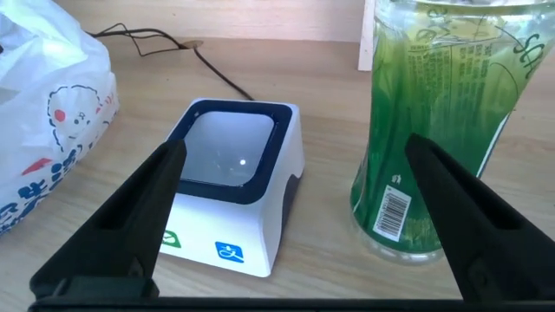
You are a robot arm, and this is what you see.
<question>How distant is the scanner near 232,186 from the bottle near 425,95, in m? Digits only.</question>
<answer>0.112</answer>
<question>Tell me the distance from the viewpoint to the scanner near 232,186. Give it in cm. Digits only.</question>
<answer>17.0</answer>
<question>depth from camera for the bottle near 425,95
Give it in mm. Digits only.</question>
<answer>113</answer>
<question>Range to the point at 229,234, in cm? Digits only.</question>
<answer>16.4</answer>
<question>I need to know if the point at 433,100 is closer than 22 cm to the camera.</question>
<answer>Yes</answer>
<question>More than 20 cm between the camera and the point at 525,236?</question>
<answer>No</answer>
